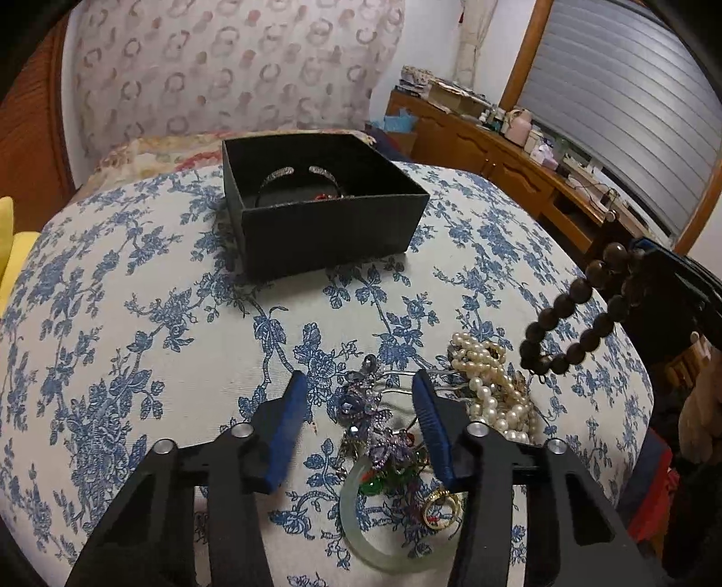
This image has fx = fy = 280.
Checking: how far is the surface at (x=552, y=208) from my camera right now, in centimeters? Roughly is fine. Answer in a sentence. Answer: The surface at (x=552, y=208) appears at a camera distance of 101 cm.
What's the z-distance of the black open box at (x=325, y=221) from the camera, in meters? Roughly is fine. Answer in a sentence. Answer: The black open box at (x=325, y=221) sits 0.16 m from the camera.
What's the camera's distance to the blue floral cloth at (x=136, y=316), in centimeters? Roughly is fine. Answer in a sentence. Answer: The distance between the lens and the blue floral cloth at (x=136, y=316) is 13 cm.
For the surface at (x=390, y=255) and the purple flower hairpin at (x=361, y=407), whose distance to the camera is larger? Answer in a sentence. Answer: Ranking the surface at (x=390, y=255) and the purple flower hairpin at (x=361, y=407) by depth, the farther comes out as the surface at (x=390, y=255).
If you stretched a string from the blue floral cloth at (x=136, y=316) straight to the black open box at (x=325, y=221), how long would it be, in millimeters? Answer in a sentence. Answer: The blue floral cloth at (x=136, y=316) and the black open box at (x=325, y=221) are 135 mm apart.
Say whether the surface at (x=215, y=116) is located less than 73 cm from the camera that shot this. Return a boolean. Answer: false
